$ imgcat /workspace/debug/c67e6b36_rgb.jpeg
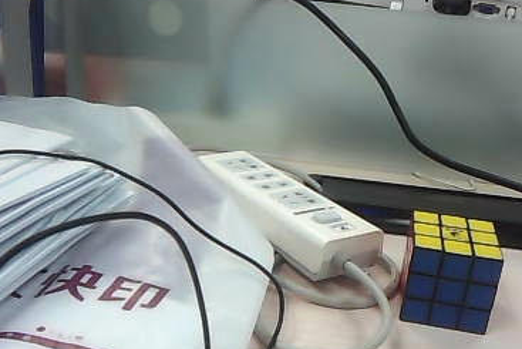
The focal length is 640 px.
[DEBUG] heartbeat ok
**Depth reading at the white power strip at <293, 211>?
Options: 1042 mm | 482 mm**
482 mm

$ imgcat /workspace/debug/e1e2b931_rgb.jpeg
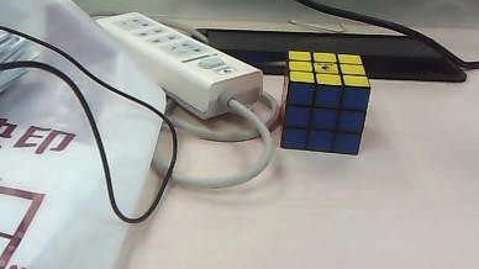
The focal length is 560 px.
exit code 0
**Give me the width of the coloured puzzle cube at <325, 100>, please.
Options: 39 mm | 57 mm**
57 mm

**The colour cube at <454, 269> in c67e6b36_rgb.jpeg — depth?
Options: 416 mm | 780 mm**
416 mm

